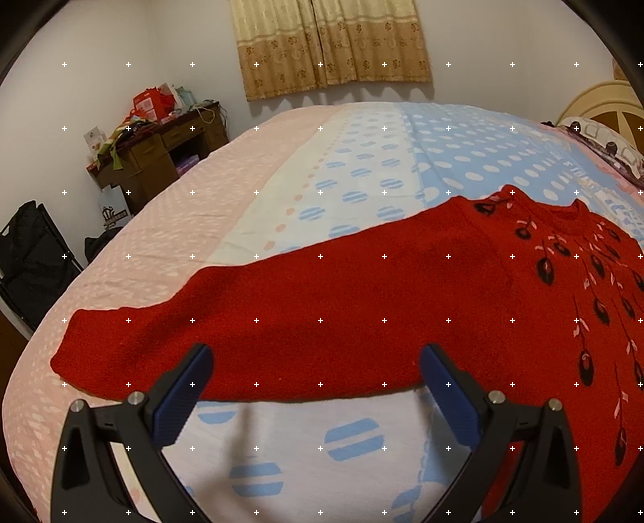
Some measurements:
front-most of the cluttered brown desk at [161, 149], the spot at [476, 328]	The spot at [476, 328].
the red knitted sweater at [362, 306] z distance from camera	16.8cm.
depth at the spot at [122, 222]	135.1cm.
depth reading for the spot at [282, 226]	27.4cm.
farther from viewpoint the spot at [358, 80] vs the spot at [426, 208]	The spot at [358, 80].
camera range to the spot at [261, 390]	13.6cm.
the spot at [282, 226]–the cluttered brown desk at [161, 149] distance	160.3cm.
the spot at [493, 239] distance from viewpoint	18.6cm.
